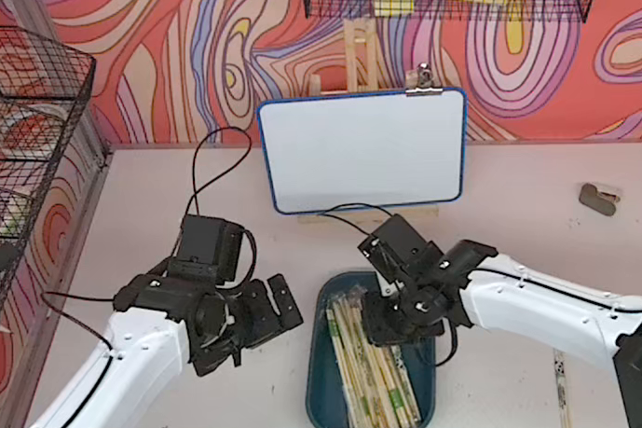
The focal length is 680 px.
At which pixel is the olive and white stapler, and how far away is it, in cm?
(590, 196), 112.8 cm
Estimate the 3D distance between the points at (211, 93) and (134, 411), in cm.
76.1
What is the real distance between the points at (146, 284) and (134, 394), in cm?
12.2
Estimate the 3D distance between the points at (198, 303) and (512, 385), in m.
0.500
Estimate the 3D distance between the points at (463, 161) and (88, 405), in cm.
67.7
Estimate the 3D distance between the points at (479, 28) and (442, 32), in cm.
6.0
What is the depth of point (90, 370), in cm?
51.9
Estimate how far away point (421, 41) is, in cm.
111.0
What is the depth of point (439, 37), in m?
1.106
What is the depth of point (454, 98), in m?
0.971
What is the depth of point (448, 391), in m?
0.937
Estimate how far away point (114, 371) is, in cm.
52.0
